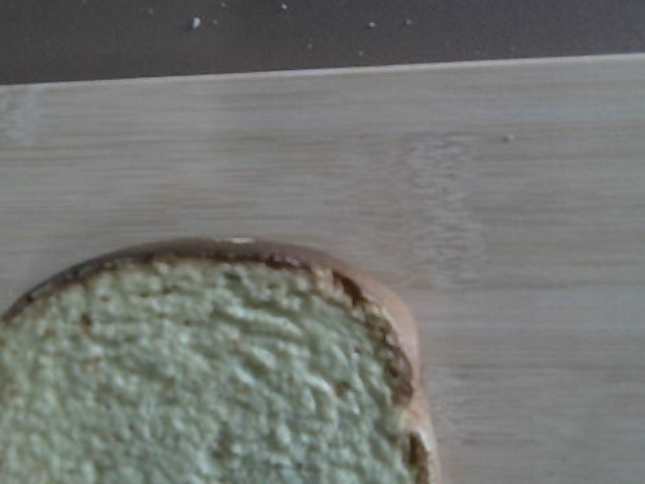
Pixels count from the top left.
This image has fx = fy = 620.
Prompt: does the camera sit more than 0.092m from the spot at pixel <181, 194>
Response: yes

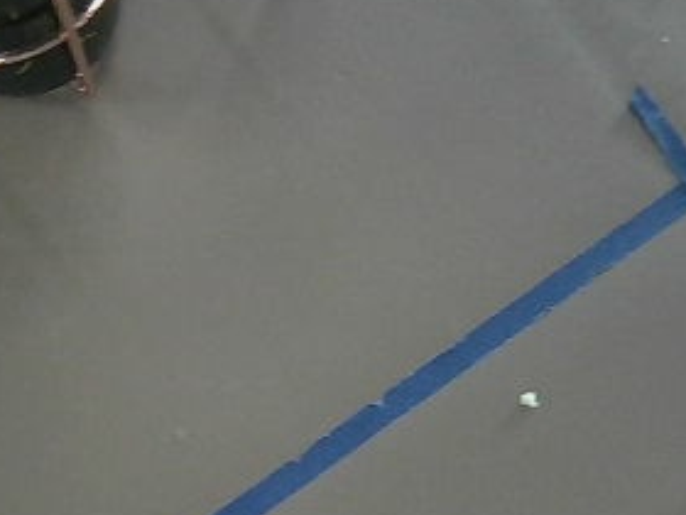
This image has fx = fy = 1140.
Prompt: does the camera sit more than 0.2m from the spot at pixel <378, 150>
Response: yes

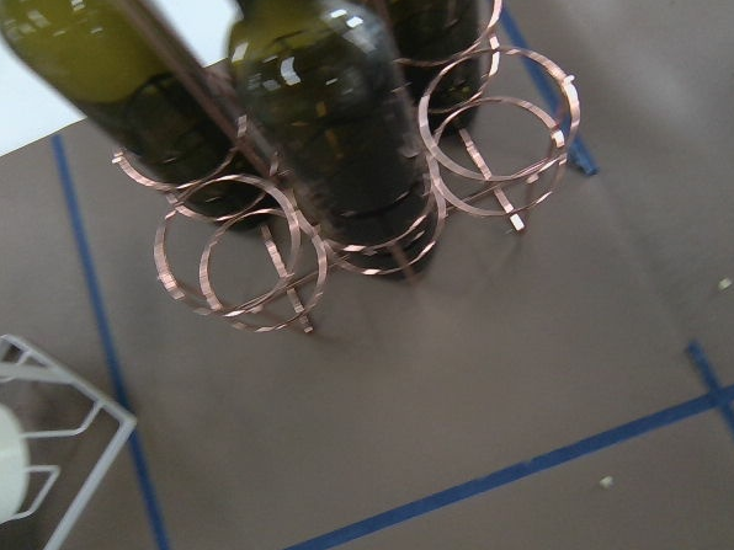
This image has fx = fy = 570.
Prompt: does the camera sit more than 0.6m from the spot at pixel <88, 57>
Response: no

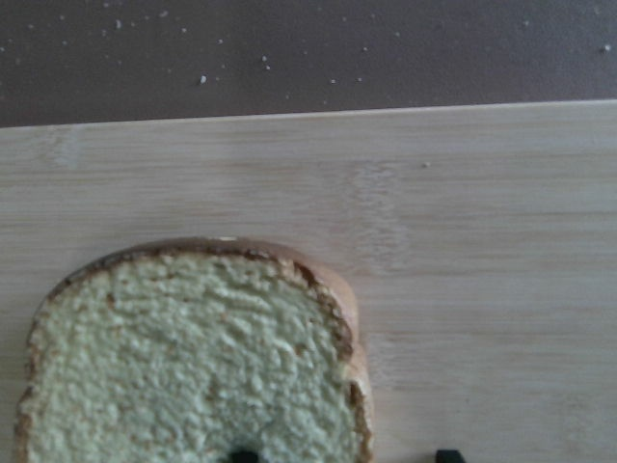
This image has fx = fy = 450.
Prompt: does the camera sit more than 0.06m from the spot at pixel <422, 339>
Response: yes

